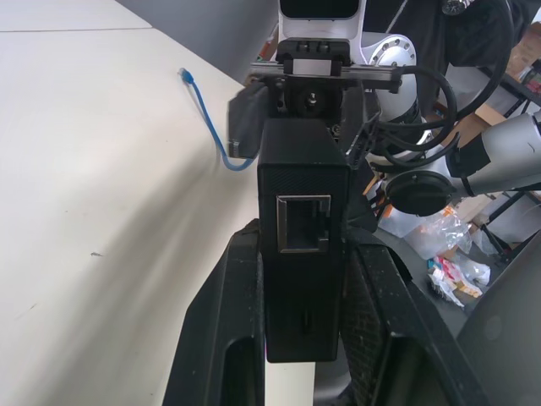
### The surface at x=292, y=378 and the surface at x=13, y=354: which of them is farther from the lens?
The surface at x=292, y=378

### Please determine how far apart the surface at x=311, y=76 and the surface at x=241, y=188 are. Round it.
20cm

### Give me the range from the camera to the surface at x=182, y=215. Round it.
28cm

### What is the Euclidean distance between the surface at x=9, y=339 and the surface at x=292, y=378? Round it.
16cm

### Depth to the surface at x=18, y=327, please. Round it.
15cm

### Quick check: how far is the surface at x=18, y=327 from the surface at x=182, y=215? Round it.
14cm

